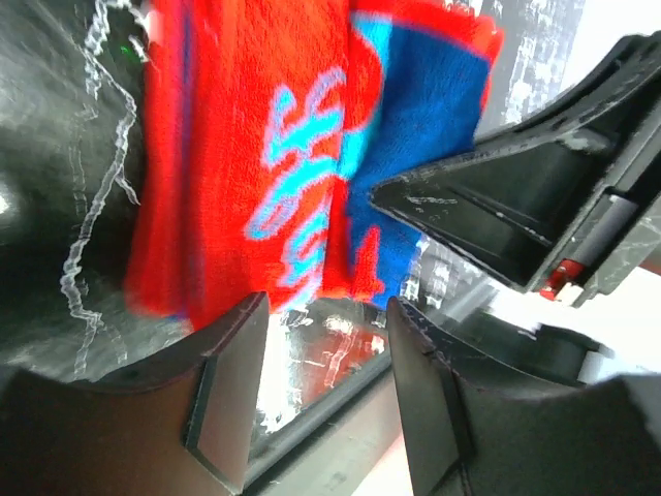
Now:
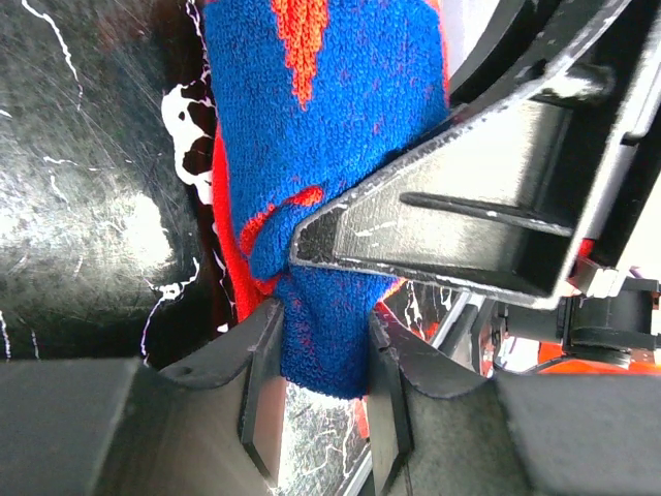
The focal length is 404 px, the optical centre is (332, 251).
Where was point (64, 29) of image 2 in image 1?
out of view
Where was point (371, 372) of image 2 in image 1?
on the gripper
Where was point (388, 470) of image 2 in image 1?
on the gripper
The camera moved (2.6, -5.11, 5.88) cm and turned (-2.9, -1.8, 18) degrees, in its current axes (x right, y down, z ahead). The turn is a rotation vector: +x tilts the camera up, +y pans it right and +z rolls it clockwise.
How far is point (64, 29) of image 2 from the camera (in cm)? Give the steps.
Same point in image 1: out of view, so can't triangulate
Depth by eye: about 9.3 cm
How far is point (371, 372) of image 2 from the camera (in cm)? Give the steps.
Same point in image 1: it moves with the camera, so can't triangulate
Depth by eye: about 7.7 cm
